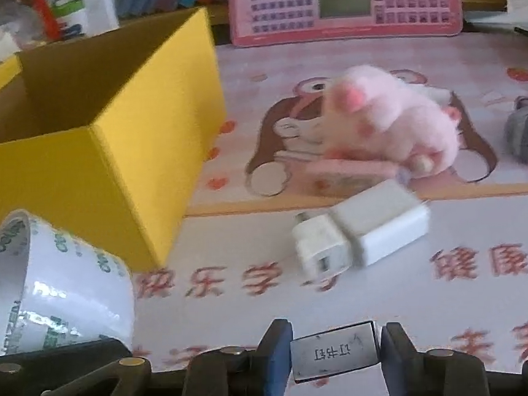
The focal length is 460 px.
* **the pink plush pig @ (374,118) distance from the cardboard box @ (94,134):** 18.1 cm.
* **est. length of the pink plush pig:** 10.1 cm.
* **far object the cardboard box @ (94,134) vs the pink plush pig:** The pink plush pig.
